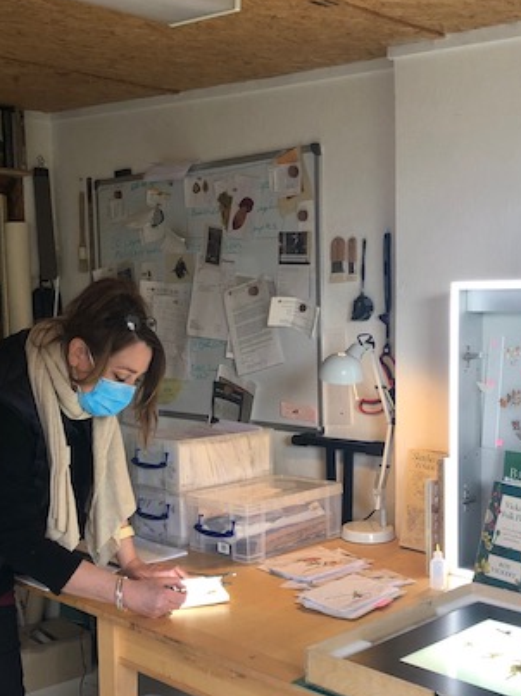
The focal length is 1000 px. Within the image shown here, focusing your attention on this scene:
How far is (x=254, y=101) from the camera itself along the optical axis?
10.0 feet

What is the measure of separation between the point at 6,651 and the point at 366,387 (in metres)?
1.18

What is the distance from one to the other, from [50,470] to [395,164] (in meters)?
1.15

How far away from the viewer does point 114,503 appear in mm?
2345

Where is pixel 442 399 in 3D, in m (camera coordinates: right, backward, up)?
(0.46, -2.50, -0.13)

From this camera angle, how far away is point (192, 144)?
129 inches

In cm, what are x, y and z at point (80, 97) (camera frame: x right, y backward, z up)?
(-61, -343, 84)

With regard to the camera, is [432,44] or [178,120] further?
[178,120]

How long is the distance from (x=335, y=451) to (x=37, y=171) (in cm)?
166

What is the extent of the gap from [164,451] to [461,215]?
974 millimetres

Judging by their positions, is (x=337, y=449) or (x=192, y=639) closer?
(x=192, y=639)

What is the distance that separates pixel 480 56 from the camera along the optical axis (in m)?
2.36

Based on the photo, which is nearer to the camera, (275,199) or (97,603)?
(97,603)

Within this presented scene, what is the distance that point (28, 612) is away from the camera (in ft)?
11.5

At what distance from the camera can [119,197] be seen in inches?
139

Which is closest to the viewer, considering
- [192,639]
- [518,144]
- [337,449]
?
[192,639]

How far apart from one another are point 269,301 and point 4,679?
1319 mm

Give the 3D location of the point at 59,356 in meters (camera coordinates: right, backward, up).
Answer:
(-0.43, -2.13, -0.02)

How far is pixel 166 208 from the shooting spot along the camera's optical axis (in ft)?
11.0

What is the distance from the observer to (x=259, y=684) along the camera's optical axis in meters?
1.76

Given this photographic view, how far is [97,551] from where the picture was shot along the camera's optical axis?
2368 mm

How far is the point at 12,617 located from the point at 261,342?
3.75 feet

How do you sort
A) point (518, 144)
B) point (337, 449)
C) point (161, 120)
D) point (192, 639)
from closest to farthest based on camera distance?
point (192, 639) → point (518, 144) → point (337, 449) → point (161, 120)
